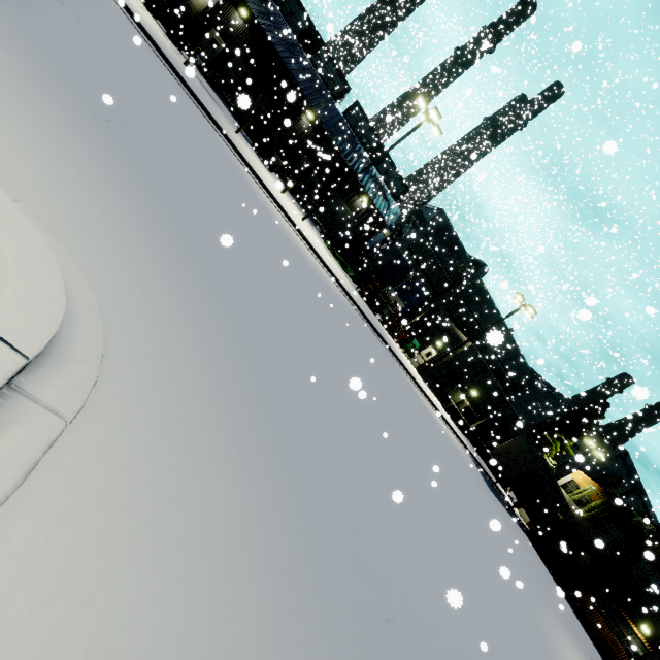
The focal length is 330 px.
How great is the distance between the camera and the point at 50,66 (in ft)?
16.0

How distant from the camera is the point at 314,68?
3156 cm

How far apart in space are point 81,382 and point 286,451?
7.92 feet

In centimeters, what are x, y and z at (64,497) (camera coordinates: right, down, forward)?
(-148, 94, 184)

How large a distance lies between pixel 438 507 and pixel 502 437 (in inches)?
1087

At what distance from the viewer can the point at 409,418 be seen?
42.7ft

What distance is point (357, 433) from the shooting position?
6.65 m

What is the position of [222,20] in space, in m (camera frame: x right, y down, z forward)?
(-9.31, -26.76, 28.50)

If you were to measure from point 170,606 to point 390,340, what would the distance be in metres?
22.5

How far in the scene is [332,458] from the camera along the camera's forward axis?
5020mm

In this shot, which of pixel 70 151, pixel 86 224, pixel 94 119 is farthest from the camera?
pixel 94 119

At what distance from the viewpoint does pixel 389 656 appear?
133 inches

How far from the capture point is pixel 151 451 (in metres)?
2.47

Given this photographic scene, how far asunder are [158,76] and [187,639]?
14869mm

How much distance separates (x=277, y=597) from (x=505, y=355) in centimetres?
4018

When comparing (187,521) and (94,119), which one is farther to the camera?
(94,119)

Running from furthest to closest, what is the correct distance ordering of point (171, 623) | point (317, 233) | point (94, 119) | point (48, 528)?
point (317, 233), point (94, 119), point (171, 623), point (48, 528)

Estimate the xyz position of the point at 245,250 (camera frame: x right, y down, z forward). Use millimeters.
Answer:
(-1969, -1872, 7730)

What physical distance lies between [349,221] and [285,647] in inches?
1476

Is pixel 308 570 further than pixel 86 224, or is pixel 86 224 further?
pixel 86 224

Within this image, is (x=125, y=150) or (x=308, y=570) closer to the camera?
(x=308, y=570)

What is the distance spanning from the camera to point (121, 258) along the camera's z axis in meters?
3.56

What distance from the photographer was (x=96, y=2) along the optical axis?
1005cm
